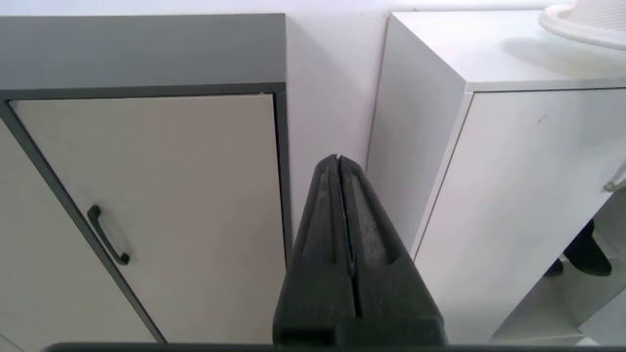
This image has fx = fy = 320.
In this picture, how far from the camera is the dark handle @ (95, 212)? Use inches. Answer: Approximately 14.5 in
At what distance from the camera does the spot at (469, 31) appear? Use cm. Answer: Approximately 42.2 cm
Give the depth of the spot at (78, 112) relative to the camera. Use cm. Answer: Approximately 29.2 cm
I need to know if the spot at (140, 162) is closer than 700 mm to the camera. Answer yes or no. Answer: Yes
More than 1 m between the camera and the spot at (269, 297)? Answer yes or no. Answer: No
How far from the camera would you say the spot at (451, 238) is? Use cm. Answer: Approximately 44.6 cm
